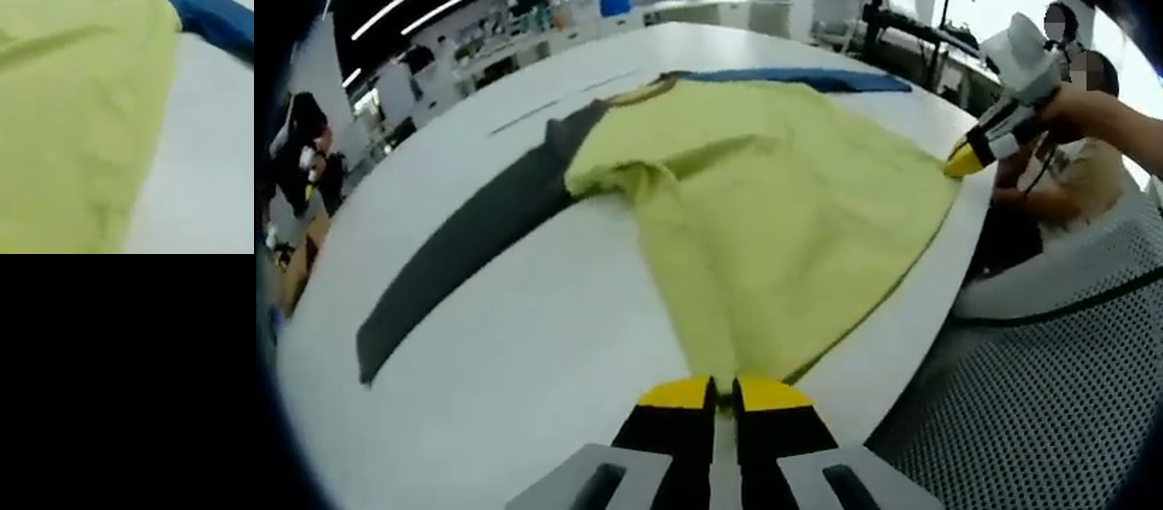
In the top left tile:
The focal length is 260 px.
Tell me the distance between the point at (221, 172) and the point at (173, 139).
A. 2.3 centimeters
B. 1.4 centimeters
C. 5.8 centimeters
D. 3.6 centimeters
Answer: D.
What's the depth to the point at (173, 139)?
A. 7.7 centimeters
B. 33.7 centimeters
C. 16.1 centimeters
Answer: C.
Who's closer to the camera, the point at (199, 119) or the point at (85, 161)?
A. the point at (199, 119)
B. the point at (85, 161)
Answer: B.
